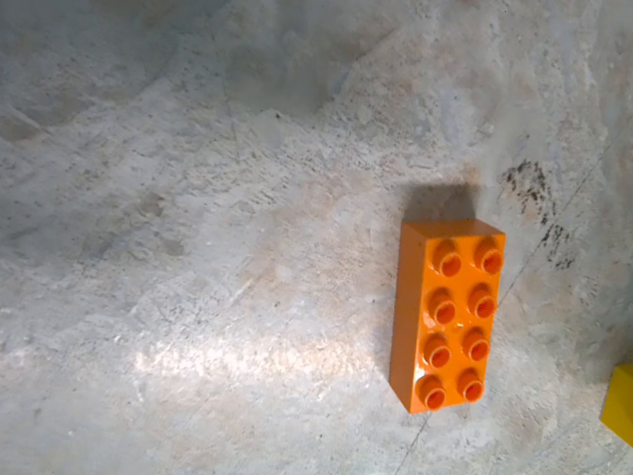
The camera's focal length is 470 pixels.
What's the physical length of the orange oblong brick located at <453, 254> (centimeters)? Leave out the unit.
6.4
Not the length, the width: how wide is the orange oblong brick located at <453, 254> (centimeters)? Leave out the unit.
3.5
